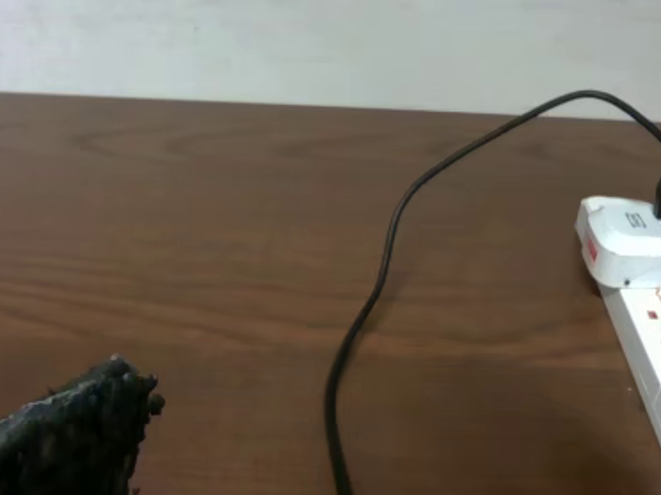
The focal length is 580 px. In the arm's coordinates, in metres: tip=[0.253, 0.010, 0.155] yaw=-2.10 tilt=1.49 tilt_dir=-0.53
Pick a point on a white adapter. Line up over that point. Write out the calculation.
White adapter: pixel (647, 254)
Where the gripper would land: below the image
Offset right in the image ~ 0.130 m
Offset up in the image ~ 0.203 m
Image right, in the arm's axes = (cos(yaw), sin(yaw)) = (cos(-2.10), sin(-2.10)) = (-0.505, -0.863)
Image up, in the arm's axes = (-sin(yaw), cos(yaw)) = (0.863, -0.505)
Move = offset right * image right + offset up * image up = 0.130 * (-0.505, -0.863) + 0.203 * (0.863, -0.505) = (0.110, -0.215) m
New position = tip + move = (0.253, 0.010) + (0.110, -0.215) = (0.363, -0.205) m
Distance to move = sqrt(0.110**2 + (-0.215)**2) = 0.242 m
Lined up to begin with (within 0.02 m)? 0.242 >= 0.02, so no
